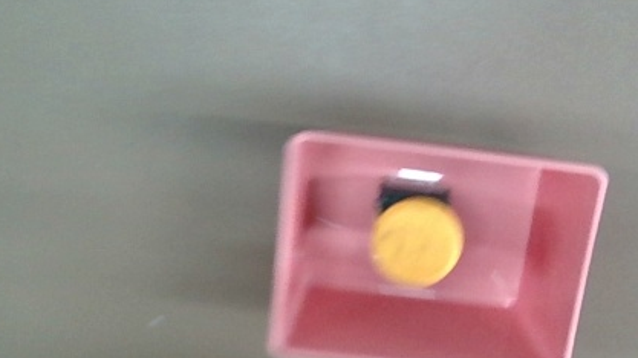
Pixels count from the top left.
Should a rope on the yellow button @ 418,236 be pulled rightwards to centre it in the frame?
no

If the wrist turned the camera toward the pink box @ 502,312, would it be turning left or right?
right

